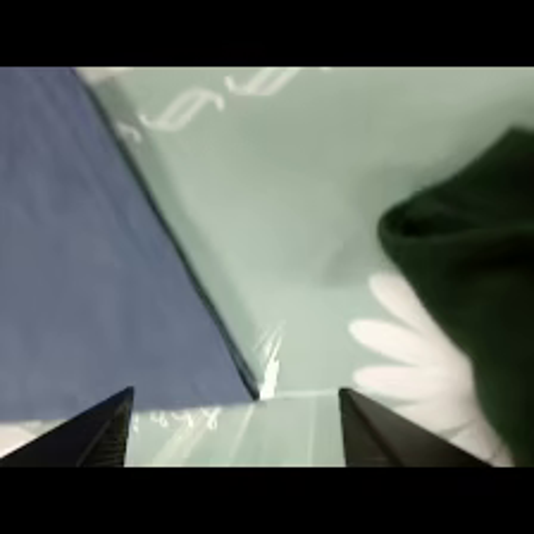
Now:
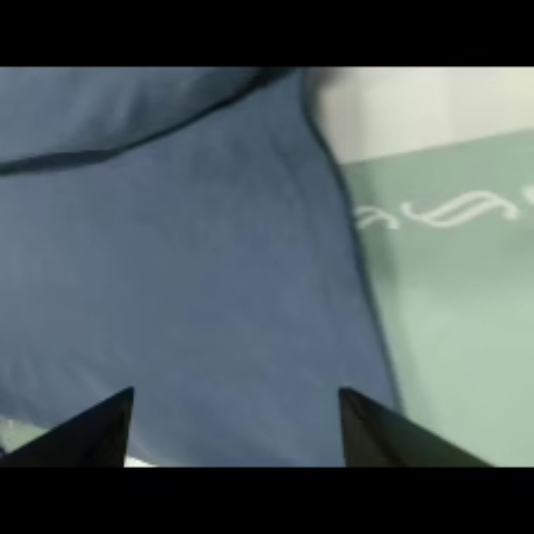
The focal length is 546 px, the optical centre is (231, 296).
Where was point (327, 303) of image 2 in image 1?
[129, 225]
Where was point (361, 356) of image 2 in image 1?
[170, 268]
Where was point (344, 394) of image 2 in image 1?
on the gripper
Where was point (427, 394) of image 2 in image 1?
[230, 288]
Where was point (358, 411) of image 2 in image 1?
on the gripper
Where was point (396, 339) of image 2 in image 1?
[192, 243]
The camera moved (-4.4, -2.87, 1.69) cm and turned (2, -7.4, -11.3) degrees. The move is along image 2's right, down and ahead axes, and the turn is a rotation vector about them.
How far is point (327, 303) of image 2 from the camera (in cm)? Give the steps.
In image 1: (129, 225)
Lens distortion: small
With the camera's turn undone = (129, 225) rotated by (-2, 7.4, 11.3) degrees = (214, 234)
Parallax in x = 214 - 327 = -113 px
Pixels from centre = 214 - 231 = -17 px
Depth = (focal length * move right - pixels from centre * move ahead) / parallax = (546 * (-4.4) - (-17) * 1.69) / (-113) = (-2402.4 - (-28.73)) / (-113) = -2373.67 / (-113) = 21.0 cm
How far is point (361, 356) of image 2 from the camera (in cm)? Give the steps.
In image 1: (170, 268)
Lens distortion: small
With the camera's turn undone = (170, 268) rotated by (-2, 7.4, 11.3) degrees = (245, 283)
Parallax in x = 245 - 361 = -116 px
Pixels from centre = 245 - 231 = 14 px
Depth = (focal length * move right - pixels from centre * move ahead) / parallax = (546 * (-4.4) - 14 * 1.69) / (-116) = (-2402.4 - 23.66) / (-116) = -2426.06 / (-116) = 20.9 cm
